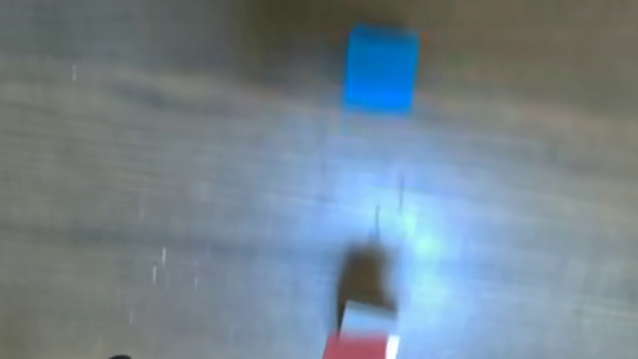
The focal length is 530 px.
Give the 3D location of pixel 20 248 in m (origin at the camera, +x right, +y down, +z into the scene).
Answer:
(-0.145, 0.034, 0.267)

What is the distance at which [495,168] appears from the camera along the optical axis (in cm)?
22.7

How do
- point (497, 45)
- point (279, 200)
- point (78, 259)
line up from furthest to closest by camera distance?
point (78, 259) > point (279, 200) > point (497, 45)

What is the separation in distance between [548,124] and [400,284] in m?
0.097

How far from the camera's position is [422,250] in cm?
23.9

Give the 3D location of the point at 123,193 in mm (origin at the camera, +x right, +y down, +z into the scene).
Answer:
(-90, 7, 253)

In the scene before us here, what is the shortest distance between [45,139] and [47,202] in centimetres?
3.0

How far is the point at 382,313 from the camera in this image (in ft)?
0.813

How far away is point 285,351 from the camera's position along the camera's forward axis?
260mm

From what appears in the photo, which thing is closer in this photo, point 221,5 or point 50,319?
point 221,5

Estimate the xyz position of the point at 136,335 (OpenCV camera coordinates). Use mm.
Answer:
(-92, 79, 269)

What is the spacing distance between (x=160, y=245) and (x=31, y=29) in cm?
10.8

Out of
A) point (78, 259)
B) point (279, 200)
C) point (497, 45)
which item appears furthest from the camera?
point (78, 259)

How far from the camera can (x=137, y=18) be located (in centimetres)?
23.5

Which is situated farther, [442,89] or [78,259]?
[78,259]

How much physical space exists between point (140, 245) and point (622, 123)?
0.225 meters

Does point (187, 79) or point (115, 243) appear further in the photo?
point (115, 243)

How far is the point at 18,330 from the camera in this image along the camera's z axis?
277 mm

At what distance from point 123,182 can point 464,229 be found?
15.8 centimetres

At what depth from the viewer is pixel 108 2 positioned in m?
0.236

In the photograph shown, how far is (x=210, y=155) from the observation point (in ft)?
0.799

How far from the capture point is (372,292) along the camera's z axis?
0.247 meters

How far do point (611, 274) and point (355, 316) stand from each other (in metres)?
0.120
